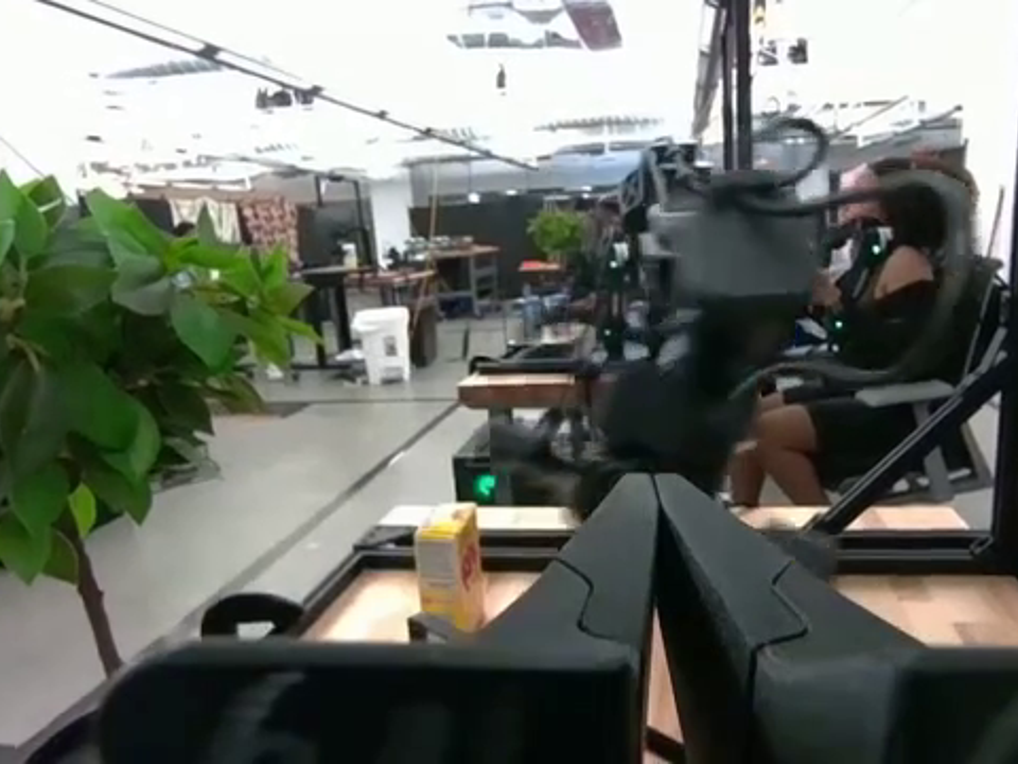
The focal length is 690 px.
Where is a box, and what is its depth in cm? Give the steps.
Position in the image: (448, 559)
Endpoints: (416, 572), (479, 565)
Size in pixels = √((479 − 416)² + (572 − 565)²) = 63 px
True size ≈ 5.9 cm
Distance = focal length × true size ÷ size in pixels = 690 × 5.9 ÷ 63 = 64.6 cm
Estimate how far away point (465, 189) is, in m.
5.606
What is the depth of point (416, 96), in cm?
531.3
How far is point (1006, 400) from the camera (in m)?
0.689
